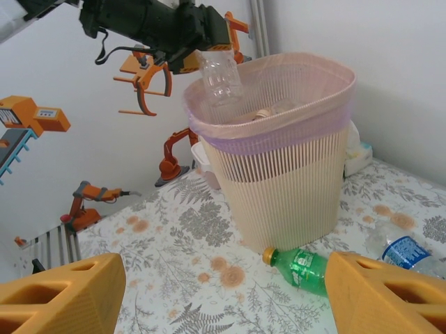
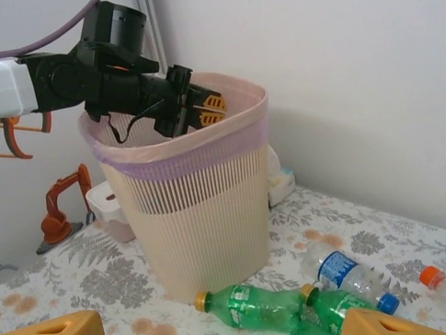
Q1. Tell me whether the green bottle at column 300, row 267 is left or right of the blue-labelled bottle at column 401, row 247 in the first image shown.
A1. Left.

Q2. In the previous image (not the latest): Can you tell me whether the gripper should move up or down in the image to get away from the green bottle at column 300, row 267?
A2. Up.

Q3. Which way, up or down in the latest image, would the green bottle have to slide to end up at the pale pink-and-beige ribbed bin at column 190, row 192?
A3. Up.

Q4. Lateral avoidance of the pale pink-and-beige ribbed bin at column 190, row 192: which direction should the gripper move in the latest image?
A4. Right.

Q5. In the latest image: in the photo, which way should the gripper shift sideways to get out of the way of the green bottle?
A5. Left.

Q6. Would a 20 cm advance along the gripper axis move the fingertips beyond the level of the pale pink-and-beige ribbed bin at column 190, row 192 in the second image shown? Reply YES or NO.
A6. NO.

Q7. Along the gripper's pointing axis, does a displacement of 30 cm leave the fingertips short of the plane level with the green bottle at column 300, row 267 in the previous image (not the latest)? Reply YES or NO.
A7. NO.

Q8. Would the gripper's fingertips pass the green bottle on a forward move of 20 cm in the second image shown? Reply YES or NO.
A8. NO.

